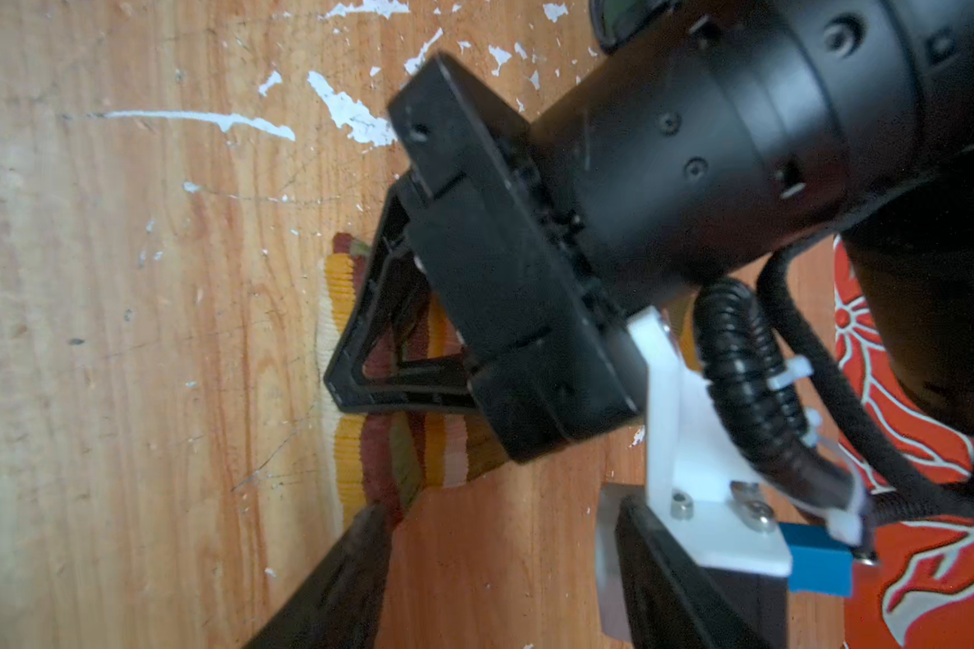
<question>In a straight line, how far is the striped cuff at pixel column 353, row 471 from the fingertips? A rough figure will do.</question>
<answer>6 cm</answer>
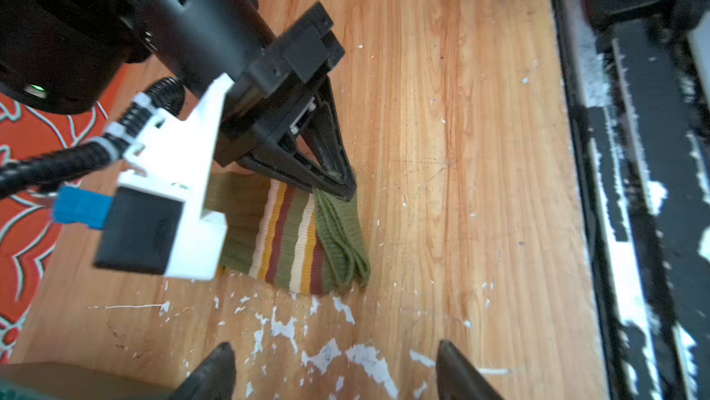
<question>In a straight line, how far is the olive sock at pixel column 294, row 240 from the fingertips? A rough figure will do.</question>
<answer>14 cm</answer>
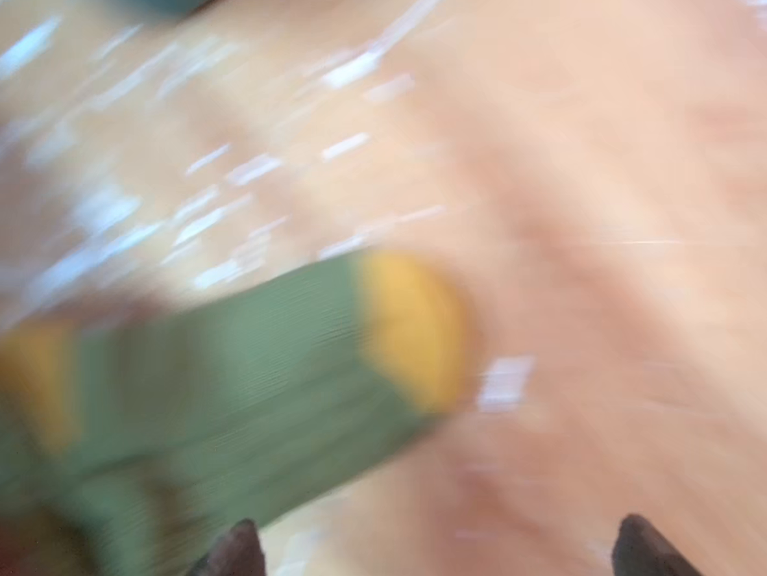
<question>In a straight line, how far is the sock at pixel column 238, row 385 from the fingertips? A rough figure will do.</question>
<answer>13 cm</answer>
